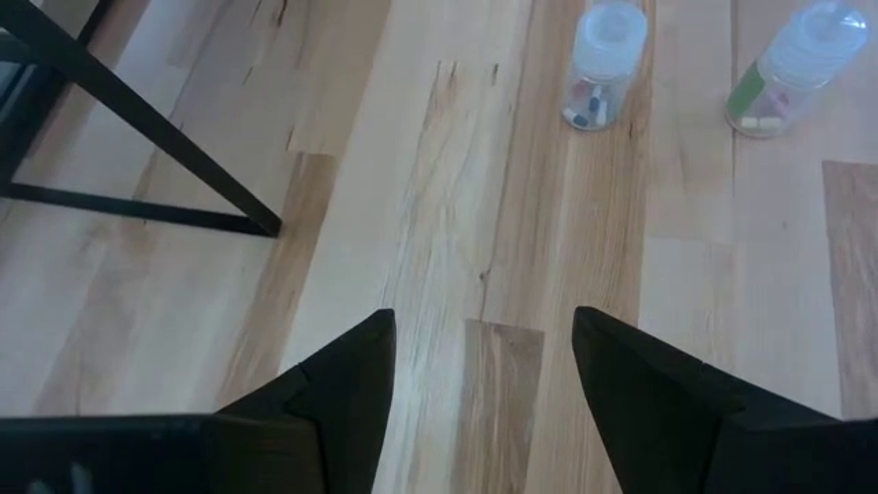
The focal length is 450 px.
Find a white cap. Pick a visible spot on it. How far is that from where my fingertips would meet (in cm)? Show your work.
Where the fingertips would meet: pixel (484, 329), depth ≈ 11.0 cm
White cap: pixel (613, 28), depth ≈ 20.8 cm
Forward = object depth − fingertip depth = 20.8 − 11.0 = 9.8 cm
Right of the fingertips ≈ 7.0 cm
Down from the fingertips ≈ -12.5 cm
Total distance = √(forward² + right² + down²) = √(9.8² + 7.0² + (-12.5)²) = 17.4 cm
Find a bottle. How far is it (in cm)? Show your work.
Location: (818, 41)
Edges: (771, 45), (819, 90)
Size in the image = √((819 − 771)² + (90 − 45)²) = 66 px
True size ≈ 3.1 cm
Depth = focal length × true size / size in the image = 450 × 3.1 / 66 = 21.1 cm
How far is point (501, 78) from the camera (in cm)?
28.0
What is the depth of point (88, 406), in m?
0.24
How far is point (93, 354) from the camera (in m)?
0.25
